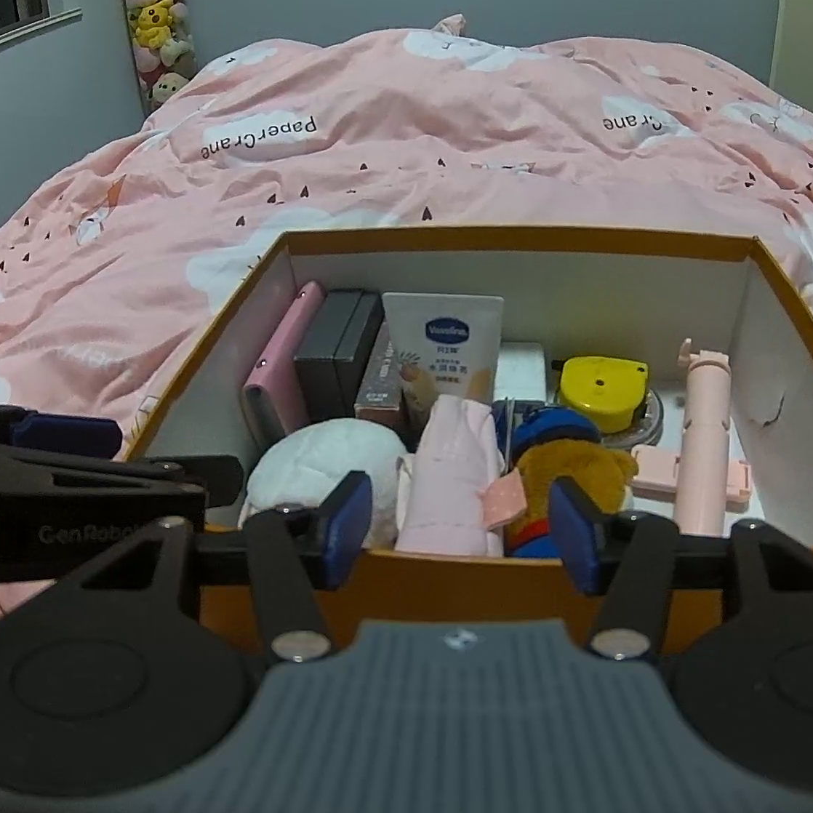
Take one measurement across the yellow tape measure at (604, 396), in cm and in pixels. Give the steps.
Actual span ≈ 5.5 cm
Edges: (557, 391), (647, 401)
Apparent span = √((647 − 557)² + (401 − 391)²) = 91 px
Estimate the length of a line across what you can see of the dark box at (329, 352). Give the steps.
Actual span ≈ 3.8 cm
Edges: (300, 343), (366, 364)
Apparent span = √((366 − 300)² + (364 − 343)²) = 69 px
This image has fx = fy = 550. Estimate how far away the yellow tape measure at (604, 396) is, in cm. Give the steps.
Distance from the camera = focal length × actual span ÷ apparent span = 550 × 5.5 ÷ 91 = 33.2 cm
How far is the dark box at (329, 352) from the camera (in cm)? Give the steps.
Distance from the camera = focal length × actual span ÷ apparent span = 550 × 3.8 ÷ 69 = 30.3 cm
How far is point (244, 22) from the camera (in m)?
1.824
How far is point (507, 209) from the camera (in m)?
0.479
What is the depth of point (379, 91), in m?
0.695
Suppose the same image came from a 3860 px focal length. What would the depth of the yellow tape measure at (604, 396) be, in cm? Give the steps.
Distance from the camera = focal length × actual span ÷ apparent span = 3860 × 5.5 ÷ 91 = 233.3 cm
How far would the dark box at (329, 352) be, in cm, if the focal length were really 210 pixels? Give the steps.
Distance from the camera = focal length × actual span ÷ apparent span = 210 × 3.8 ÷ 69 = 11.6 cm
